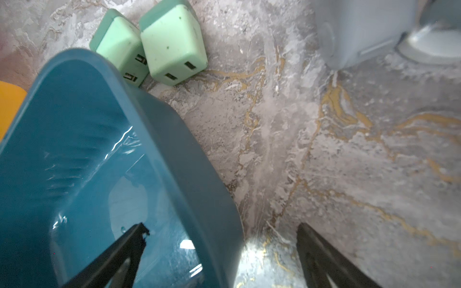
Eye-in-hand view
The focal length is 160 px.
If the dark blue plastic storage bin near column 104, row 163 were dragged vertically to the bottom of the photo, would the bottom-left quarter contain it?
yes

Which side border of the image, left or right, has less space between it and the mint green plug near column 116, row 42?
left

